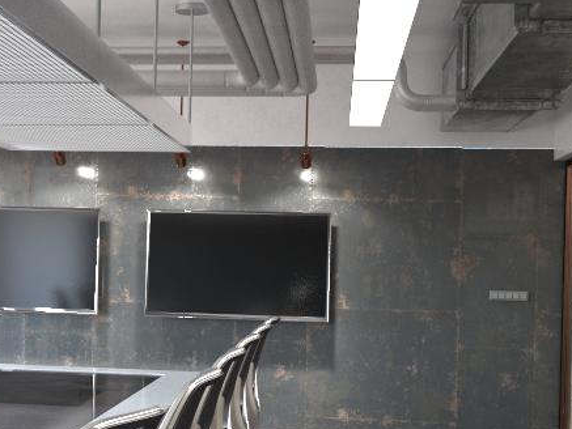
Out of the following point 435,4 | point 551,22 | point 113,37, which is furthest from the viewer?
point 113,37

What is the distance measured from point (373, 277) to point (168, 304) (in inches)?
71.5

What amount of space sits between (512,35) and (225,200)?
4628 millimetres

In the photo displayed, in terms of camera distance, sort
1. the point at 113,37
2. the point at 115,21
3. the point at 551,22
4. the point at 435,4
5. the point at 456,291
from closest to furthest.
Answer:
the point at 551,22 → the point at 435,4 → the point at 115,21 → the point at 113,37 → the point at 456,291

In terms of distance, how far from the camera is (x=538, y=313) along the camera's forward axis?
33.5 ft

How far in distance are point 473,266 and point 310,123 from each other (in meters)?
1.87

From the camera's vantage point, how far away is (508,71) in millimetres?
7106

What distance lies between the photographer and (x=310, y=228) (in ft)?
33.5

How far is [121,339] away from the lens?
1036cm

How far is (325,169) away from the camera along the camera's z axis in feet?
33.9

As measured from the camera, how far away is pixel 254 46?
702cm

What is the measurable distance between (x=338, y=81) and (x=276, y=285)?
6.14 ft

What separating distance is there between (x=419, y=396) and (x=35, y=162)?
4.01m

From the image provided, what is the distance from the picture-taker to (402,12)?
14.5ft

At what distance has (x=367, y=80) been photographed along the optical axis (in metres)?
6.05

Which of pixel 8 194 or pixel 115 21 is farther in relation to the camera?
pixel 8 194

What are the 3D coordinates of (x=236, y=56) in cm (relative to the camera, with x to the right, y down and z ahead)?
(-32, -99, 738)

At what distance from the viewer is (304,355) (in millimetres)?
10283

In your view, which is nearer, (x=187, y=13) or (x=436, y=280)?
(x=187, y=13)

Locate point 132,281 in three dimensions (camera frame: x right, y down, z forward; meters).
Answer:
(-1.38, 0.61, 10.38)

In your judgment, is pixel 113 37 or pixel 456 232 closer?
pixel 113 37

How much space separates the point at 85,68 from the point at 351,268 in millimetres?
5724

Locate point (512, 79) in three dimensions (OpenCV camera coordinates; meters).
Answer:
(1.38, -0.83, 7.40)
